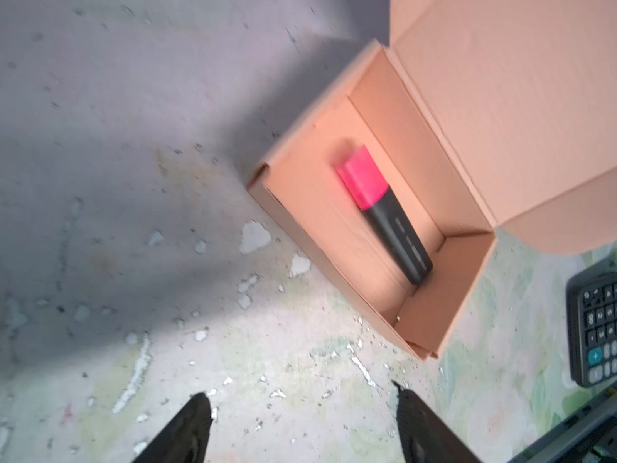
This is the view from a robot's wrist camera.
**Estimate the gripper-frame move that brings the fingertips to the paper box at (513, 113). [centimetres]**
It's 11.7 centimetres right, 8.5 centimetres up and 9.8 centimetres forward in the gripper's frame.

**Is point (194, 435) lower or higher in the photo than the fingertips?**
Point (194, 435) is lower in the photo.

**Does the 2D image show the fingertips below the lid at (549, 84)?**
Yes.

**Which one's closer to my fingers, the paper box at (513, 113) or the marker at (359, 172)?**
The nearer one: the marker.

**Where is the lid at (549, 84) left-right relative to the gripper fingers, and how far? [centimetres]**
Roughly 12.6 centimetres right for the lid at (549, 84).

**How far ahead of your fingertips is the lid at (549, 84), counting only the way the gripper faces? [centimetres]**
9.1 centimetres in the pointing direction.

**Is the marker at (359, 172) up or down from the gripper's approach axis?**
In the tool frame, the vertical direction toward the marker at (359, 172) is up.

